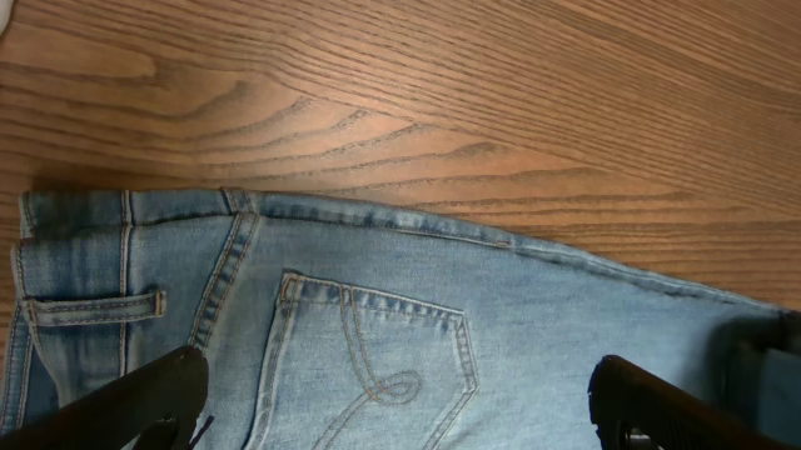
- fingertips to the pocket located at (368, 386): 20 mm to the left / 125 mm down / 109 mm forward
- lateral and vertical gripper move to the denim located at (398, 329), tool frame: 2 mm to the left / 96 mm down
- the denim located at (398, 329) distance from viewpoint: 252 mm
